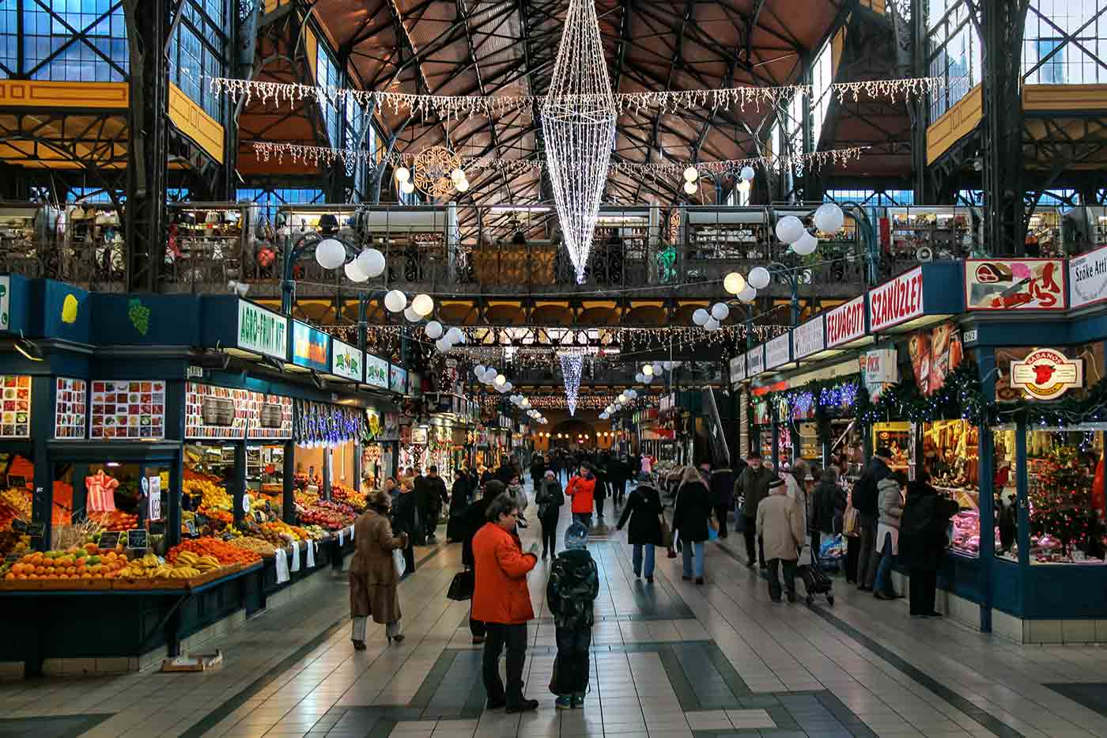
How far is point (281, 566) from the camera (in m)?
10.727
